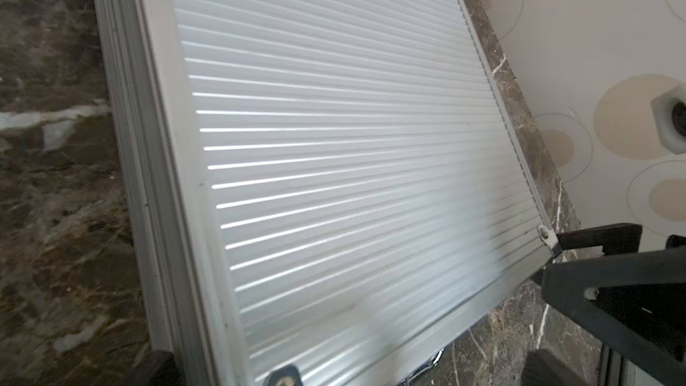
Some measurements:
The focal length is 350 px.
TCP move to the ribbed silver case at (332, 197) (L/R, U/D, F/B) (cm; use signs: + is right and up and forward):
(-1, 3, 4)
